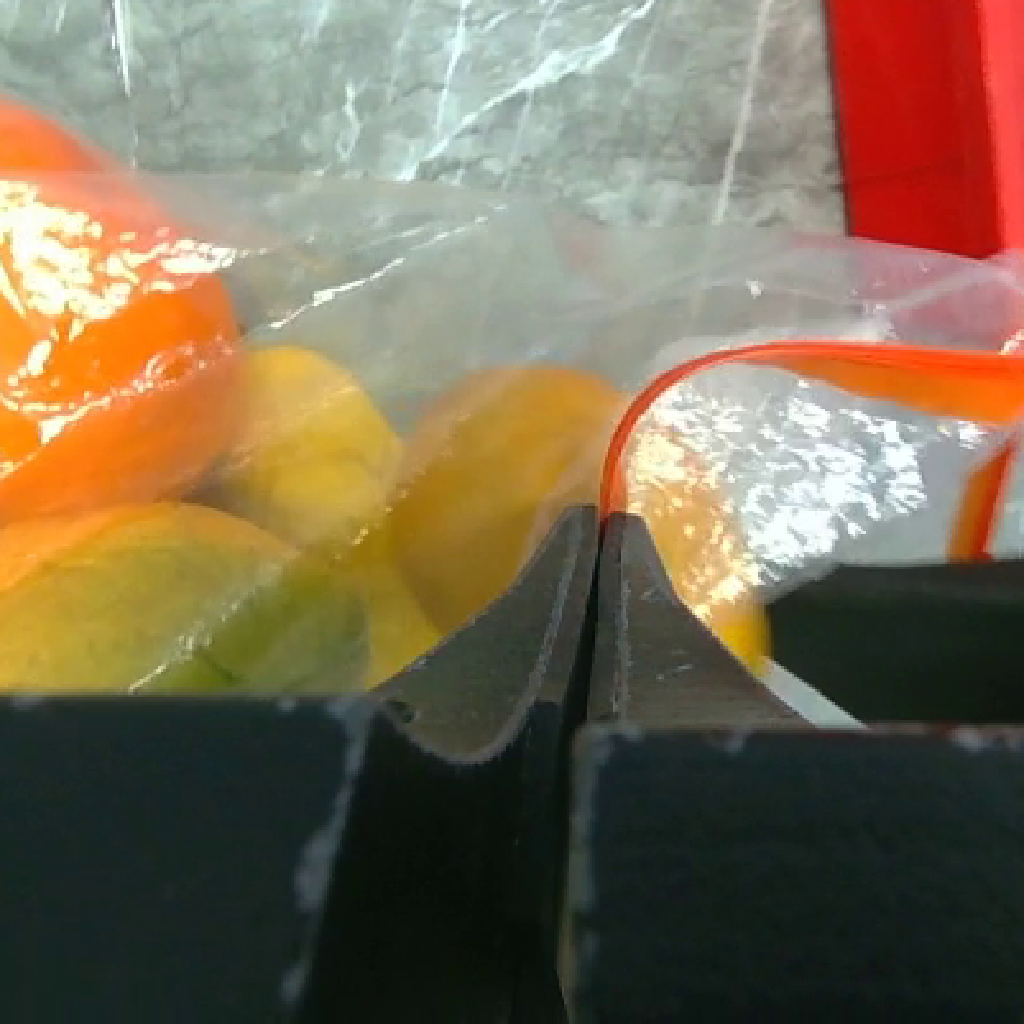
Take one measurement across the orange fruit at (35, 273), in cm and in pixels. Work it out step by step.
Actual span ≈ 8.4 cm
Endpoints: (35, 116), (35, 514)
Span in pixels = 514 − 116 = 398 px
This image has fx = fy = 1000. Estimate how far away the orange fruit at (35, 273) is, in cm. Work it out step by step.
Distance from the camera = focal length × actual span ÷ span in pixels = 1000 × 8.4 ÷ 398 = 21.1 cm
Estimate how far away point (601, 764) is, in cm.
3.3
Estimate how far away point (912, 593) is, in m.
0.192
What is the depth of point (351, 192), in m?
0.258
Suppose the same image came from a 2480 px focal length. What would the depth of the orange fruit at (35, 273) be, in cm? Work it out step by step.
Distance from the camera = focal length × actual span ÷ span in pixels = 2480 × 8.4 ÷ 398 = 52.3 cm
